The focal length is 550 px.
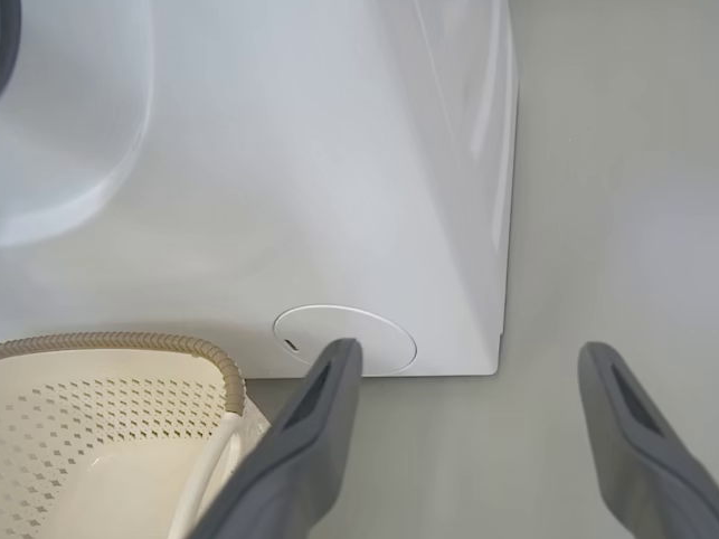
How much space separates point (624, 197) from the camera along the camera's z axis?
0.500m

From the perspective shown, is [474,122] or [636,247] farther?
[636,247]

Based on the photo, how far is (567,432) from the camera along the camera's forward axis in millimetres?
380

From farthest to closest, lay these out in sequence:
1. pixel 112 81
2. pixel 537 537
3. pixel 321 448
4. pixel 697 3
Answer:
pixel 697 3 → pixel 537 537 → pixel 112 81 → pixel 321 448

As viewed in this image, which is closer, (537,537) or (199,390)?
(537,537)

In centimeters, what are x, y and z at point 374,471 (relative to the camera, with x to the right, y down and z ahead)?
(1.2, 15.4, 42.0)

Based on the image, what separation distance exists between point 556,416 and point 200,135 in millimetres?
304

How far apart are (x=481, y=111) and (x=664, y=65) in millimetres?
384

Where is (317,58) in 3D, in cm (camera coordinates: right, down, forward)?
(-1.6, -8.3, 22.2)

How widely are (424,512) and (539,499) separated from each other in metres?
0.082

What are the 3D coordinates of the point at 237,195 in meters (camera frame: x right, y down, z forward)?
(-0.062, -0.038, 0.299)

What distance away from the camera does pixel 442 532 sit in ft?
1.219

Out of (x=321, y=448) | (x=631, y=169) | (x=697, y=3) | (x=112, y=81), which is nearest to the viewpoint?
(x=321, y=448)

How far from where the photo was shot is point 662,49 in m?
0.625

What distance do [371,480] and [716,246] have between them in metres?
0.347

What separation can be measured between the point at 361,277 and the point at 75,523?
0.355 metres

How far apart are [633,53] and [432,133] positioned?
0.533 metres

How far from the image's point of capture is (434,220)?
0.283 metres

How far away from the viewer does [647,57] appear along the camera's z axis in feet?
2.052

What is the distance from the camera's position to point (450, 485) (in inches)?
15.34

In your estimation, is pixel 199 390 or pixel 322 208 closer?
pixel 322 208

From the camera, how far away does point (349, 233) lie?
11.95 inches

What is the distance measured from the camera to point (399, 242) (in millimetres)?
301
